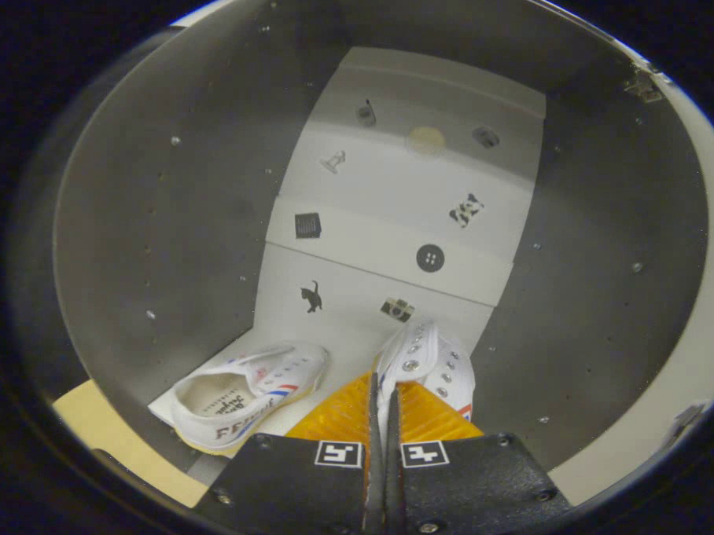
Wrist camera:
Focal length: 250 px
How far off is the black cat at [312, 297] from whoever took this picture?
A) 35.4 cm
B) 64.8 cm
A

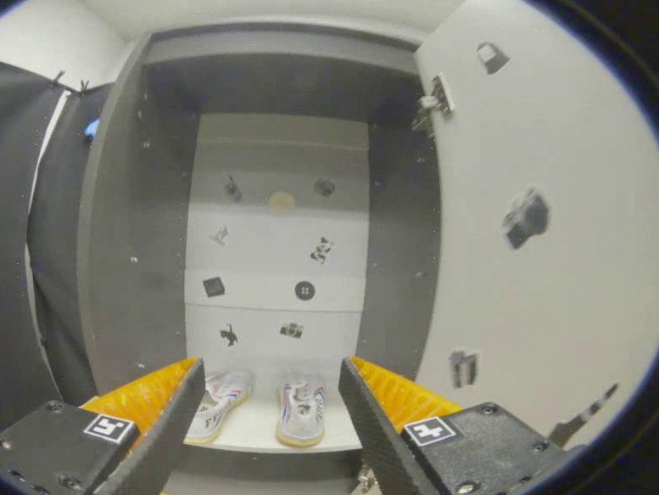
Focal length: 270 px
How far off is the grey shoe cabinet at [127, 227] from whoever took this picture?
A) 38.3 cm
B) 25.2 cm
B

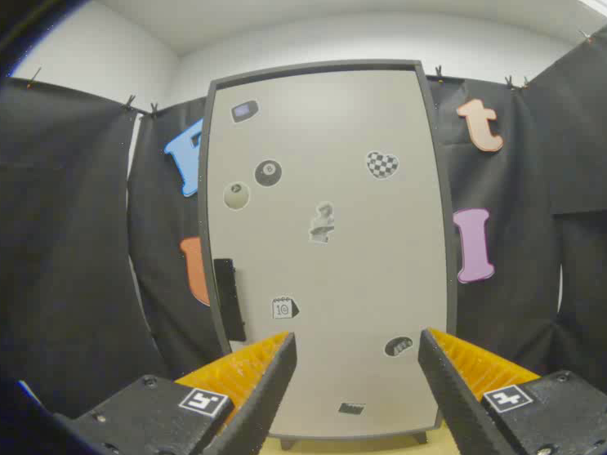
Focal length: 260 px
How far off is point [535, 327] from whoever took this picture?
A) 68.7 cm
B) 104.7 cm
A

